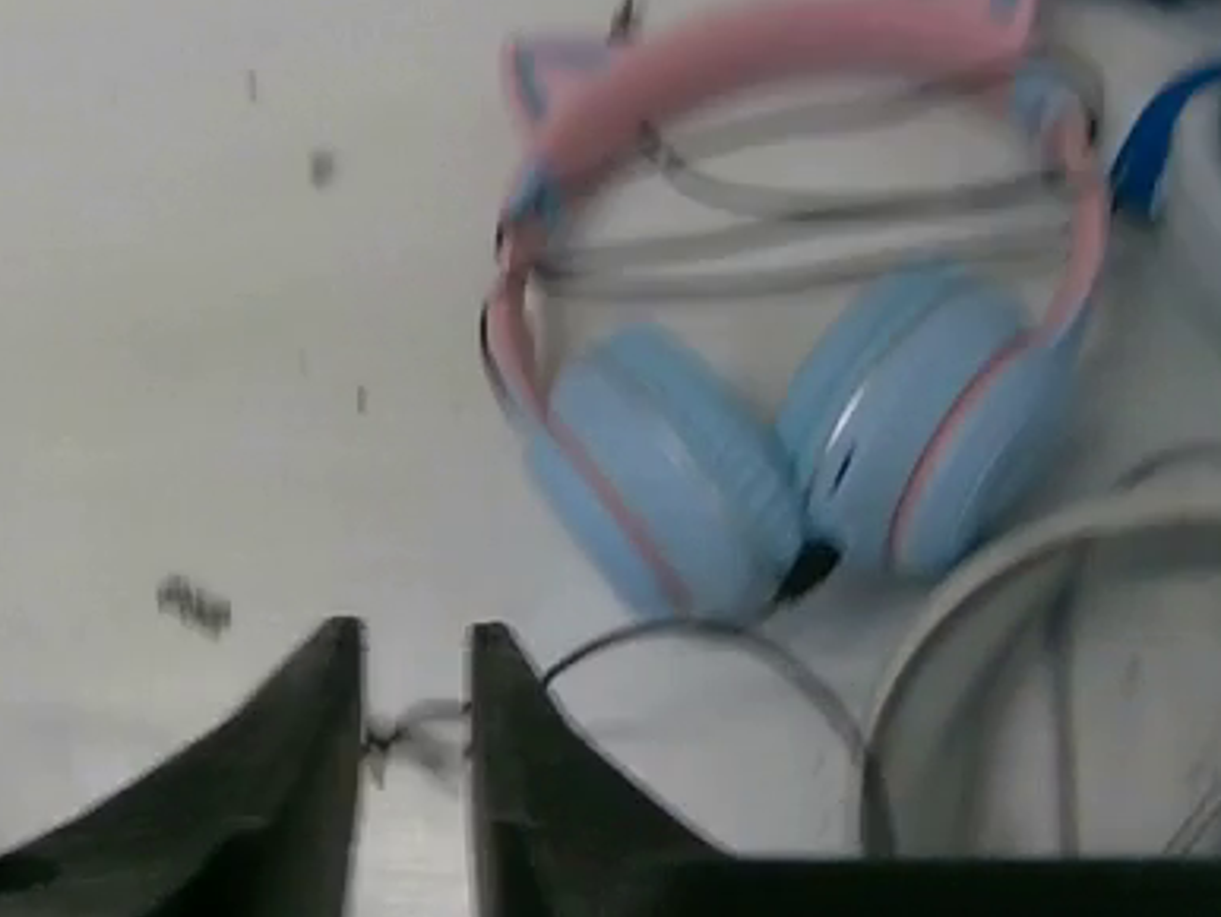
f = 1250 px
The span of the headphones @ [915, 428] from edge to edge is 6.8 inches.
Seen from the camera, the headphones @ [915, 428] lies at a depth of 11.7 inches.
